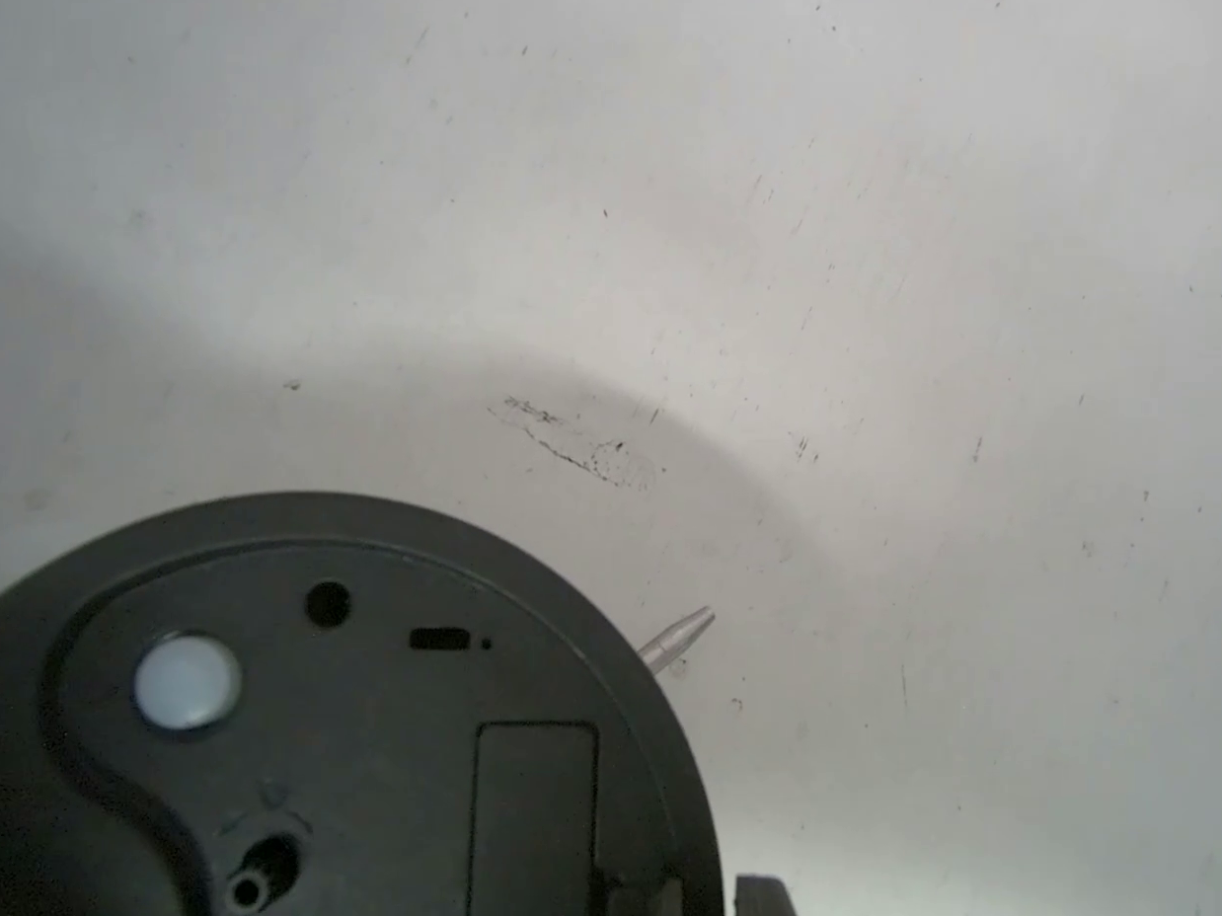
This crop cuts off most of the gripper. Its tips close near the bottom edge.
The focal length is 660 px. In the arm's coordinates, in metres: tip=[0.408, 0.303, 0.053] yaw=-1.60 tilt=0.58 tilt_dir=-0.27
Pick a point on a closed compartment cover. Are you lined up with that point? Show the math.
Closed compartment cover: at (537, 883)
Spot straight below the gripper: (614, 795)
Error right in the picture: about -0.015 m
Error up in the picture: about 0.001 m
Picture right, in the arm's axes = (cos(yaw), sin(yaw)) = (cos(-1.60), sin(-1.60)) = (-0.029, -1.000)
Picture up, in the arm's axes = (-sin(yaw), cos(yaw)) = (1.000, -0.029)
Move = error right * picture right + error up * picture up = -0.015 * (-0.029, -1.000) + 0.001 * (1.000, -0.029) = (0.001, 0.015) m
Goal = tip + move = (0.408, 0.303) + (0.001, 0.015) = (0.409, 0.318) m
Distance to move = sqrt(0.001^2 + 0.015^2) = 0.015 m
Lined up (within 0.02 m)? 0.015 < 0.02, so yes
